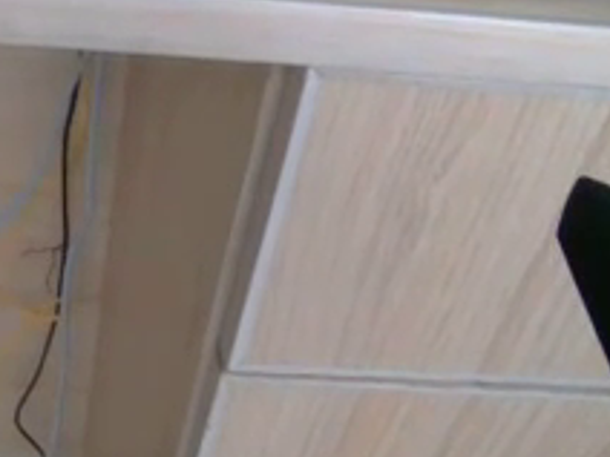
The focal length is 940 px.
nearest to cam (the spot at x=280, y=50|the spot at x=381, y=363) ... The spot at x=280, y=50.
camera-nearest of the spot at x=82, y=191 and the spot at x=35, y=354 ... The spot at x=82, y=191.
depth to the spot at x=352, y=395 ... 0.360 meters.
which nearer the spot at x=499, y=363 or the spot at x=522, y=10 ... The spot at x=522, y=10.
